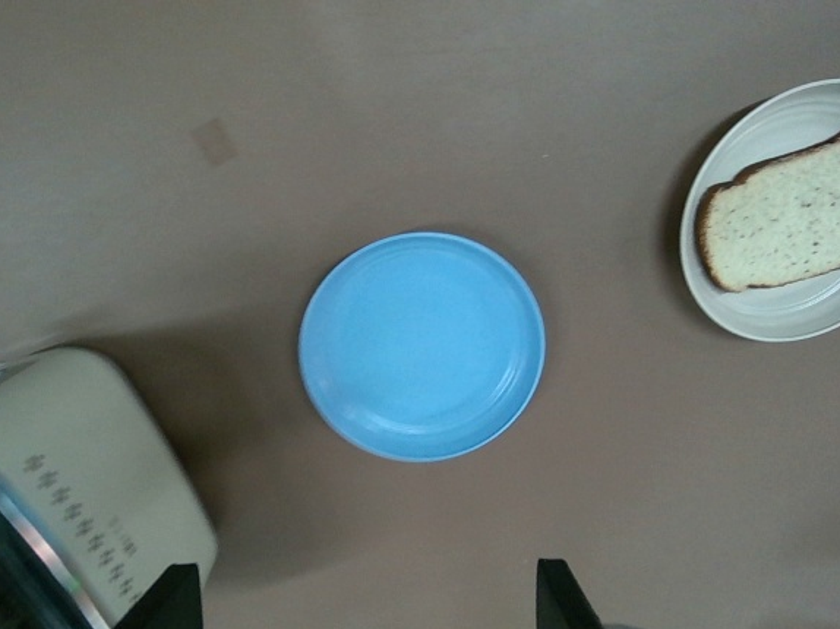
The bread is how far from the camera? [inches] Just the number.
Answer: 17.3
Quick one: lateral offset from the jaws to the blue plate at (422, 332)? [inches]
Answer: right: 0.8
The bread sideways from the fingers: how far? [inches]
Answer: right: 12.2
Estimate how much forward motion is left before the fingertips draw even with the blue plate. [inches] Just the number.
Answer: 12.4
